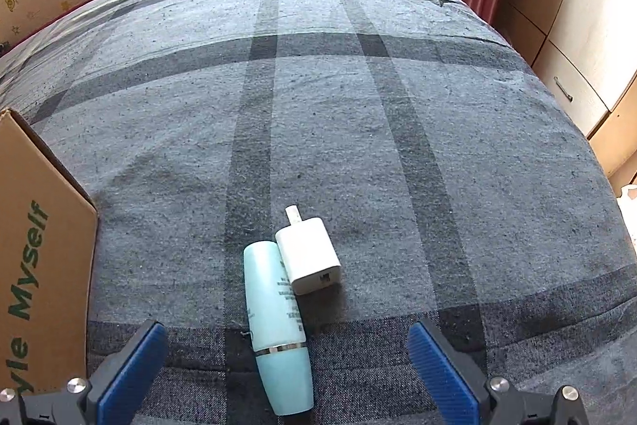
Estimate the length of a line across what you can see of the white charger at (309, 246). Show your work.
True size ≈ 2.5 cm
Opposite edges: (281, 256), (330, 239)
Size in pixels = √((330 - 281)² + (256 - 239)²) = 52 px
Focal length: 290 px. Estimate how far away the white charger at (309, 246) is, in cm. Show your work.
Depth = focal length · true size / size in pixels = 290 · 2.5 / 52 = 13.9 cm
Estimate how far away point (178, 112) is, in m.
0.224
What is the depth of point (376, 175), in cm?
18.2
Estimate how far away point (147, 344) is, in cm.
9.3
